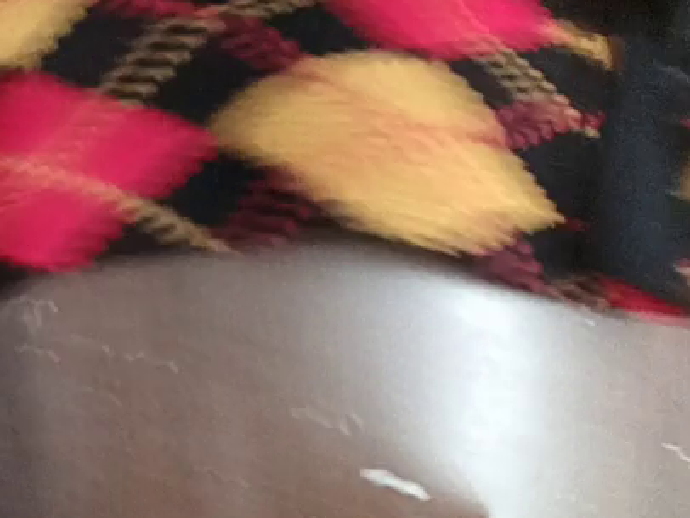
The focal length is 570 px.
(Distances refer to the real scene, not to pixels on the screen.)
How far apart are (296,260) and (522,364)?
4.9 cm

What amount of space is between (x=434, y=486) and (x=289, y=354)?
0.126 ft

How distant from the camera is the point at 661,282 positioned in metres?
0.092

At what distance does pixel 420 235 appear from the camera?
0.103 meters

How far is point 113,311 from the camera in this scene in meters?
0.094

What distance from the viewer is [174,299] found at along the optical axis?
0.317 feet

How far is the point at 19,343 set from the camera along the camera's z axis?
90 millimetres

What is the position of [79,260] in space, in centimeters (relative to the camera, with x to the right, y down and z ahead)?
(-4.7, 0.0, 9.3)

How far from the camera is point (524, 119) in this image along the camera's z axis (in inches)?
4.03

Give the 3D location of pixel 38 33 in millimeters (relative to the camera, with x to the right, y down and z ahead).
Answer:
(-55, -43, 90)

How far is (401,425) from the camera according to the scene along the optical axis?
0.103 meters

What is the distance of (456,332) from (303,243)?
33 mm

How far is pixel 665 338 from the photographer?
0.116 meters

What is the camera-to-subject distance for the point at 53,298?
0.303ft

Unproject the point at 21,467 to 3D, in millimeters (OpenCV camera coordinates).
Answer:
(-59, 38, 89)

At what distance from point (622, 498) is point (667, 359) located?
0.033 metres

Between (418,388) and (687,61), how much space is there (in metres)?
0.087

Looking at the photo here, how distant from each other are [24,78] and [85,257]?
35 millimetres
